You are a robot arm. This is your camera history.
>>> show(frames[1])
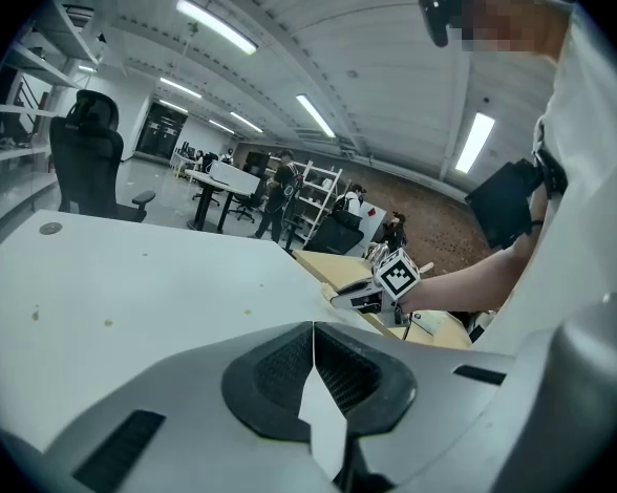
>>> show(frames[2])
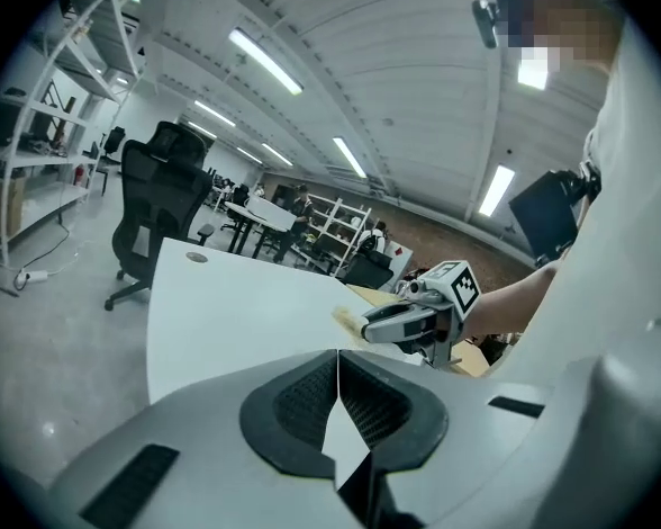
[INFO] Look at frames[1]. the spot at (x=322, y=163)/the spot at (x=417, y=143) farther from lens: spot at (x=322, y=163)
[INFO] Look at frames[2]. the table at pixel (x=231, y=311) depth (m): 0.28
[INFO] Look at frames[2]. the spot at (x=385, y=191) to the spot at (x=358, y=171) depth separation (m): 0.73
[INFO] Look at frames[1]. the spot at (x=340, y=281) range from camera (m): 0.62
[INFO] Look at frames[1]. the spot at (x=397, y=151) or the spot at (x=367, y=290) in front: spot at (x=367, y=290)
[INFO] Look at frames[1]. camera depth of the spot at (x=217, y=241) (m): 0.45
